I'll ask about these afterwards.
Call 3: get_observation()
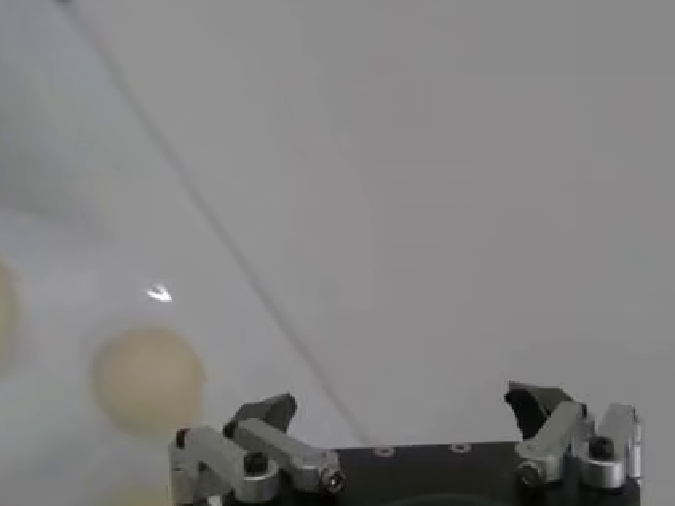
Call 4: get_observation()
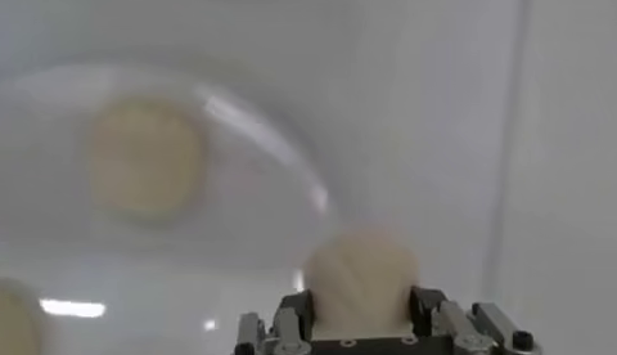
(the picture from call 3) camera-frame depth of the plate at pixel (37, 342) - 36.1 centimeters
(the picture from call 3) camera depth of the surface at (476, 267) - 53.3 centimeters
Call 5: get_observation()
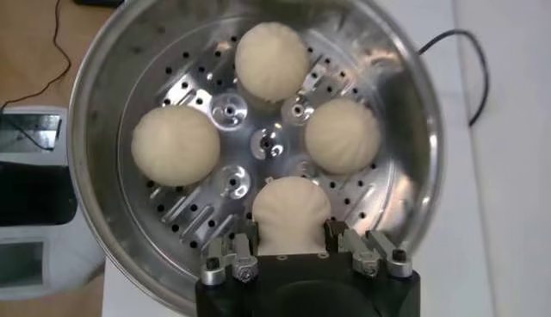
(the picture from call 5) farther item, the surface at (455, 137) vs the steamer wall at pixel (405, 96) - the surface at (455, 137)
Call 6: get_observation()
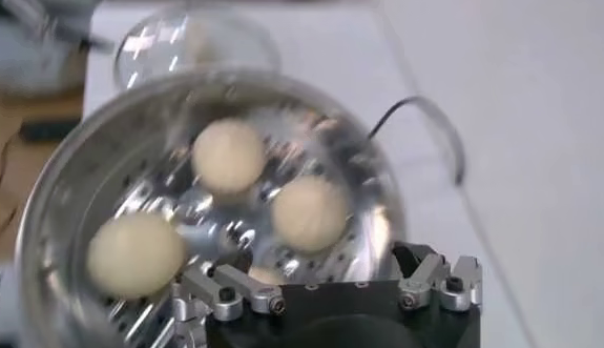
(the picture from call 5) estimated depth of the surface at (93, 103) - 21.8 centimeters
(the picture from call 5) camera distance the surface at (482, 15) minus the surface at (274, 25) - 22.6 centimeters
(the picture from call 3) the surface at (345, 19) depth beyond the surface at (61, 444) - 20.4 centimeters
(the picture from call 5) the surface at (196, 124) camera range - 24.2 centimeters
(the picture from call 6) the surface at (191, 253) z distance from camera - 32.7 centimeters
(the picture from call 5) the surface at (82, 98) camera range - 20.6 centimeters
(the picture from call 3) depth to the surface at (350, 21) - 53.4 centimeters
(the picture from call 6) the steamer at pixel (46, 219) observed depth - 26.9 centimeters
